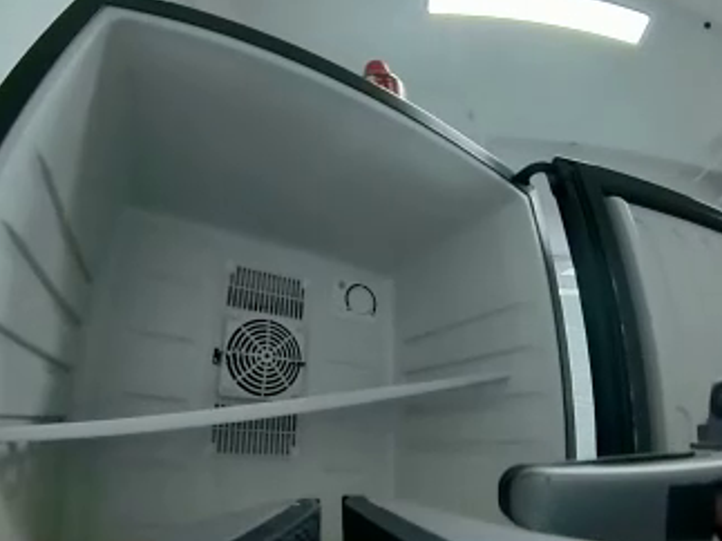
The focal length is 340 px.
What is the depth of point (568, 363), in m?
0.247
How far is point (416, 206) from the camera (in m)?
0.303
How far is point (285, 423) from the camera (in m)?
0.326
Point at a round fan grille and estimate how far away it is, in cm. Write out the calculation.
Pixel: (264, 356)
Opposite edges: (226, 357), (300, 357)
Apparent size = 300 - 226 = 74 px
Physical size ≈ 7.4 cm
Depth = focal length × physical size / apparent size = 340 × 7.4 / 74 = 34.0 cm
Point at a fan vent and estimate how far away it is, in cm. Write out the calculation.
Pixel: (255, 289)
Opposite edges: (228, 285), (303, 299)
Apparent size = √((303 - 228)² + (299 - 285)²) = 76 px
Physical size ≈ 8.0 cm
Depth = focal length × physical size / apparent size = 340 × 8.0 / 76 = 35.8 cm
